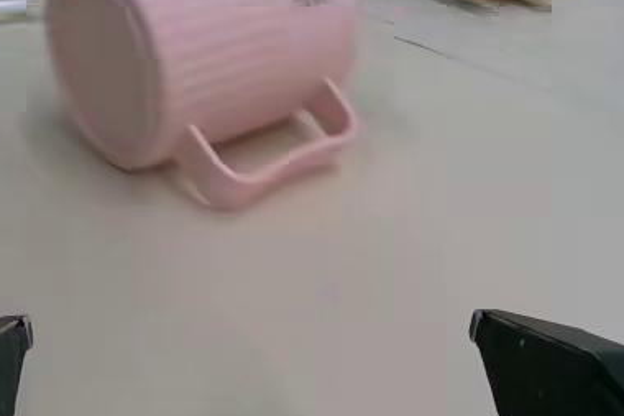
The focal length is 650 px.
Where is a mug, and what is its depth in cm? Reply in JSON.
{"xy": [196, 51], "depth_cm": 20.9}
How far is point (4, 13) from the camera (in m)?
0.36
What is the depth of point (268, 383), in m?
0.17
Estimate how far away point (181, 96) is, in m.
0.21
